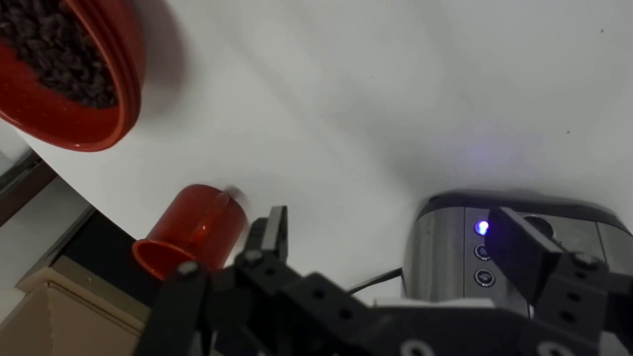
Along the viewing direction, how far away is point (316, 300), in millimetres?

89 mm

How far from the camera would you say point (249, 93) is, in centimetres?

28.5 cm

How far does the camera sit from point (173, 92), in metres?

0.309 m

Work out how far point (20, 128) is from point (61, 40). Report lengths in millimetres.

94 mm

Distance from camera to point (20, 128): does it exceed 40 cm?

Nope

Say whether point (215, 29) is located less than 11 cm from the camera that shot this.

Nope

